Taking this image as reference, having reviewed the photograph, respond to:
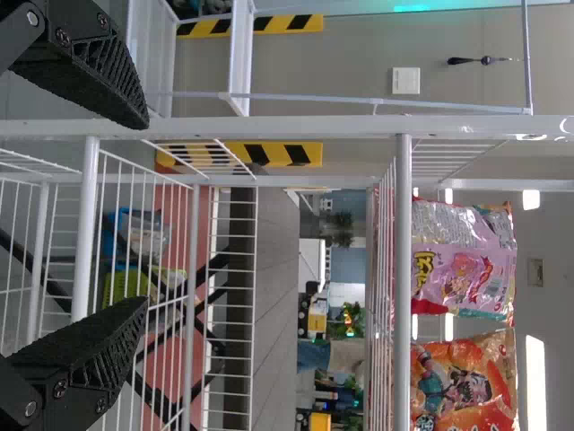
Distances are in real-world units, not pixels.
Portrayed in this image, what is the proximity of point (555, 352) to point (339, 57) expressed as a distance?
2.169 m

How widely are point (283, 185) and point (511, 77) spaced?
55.90 inches

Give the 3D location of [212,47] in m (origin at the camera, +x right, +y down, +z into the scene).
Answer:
(-0.356, -0.791, 1.681)

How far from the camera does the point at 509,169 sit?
5.248 ft

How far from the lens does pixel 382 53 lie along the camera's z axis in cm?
155.5

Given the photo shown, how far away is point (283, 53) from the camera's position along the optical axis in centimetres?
162.5

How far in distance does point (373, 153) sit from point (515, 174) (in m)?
0.751

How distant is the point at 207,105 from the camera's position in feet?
5.380

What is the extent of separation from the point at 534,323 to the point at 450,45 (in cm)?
176.6

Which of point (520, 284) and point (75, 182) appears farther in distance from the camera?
point (520, 284)

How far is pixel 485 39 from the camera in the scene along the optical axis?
1497 mm

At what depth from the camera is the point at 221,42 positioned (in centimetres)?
167.7

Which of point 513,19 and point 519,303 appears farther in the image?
point 519,303

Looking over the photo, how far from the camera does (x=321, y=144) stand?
153.6 cm

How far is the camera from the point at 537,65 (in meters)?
1.453

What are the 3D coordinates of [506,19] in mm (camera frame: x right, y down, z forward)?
(942, -826, 1494)

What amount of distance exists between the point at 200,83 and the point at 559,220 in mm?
2251

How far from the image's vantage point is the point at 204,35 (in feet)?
5.492

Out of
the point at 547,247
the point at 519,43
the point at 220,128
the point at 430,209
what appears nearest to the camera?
the point at 220,128

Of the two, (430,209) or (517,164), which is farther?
(517,164)

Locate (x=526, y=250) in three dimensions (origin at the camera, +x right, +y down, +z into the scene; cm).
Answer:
(150.6, 24.5, 219.3)

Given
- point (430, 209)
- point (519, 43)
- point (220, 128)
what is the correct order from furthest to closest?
point (519, 43), point (430, 209), point (220, 128)

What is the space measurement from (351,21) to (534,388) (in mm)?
2383
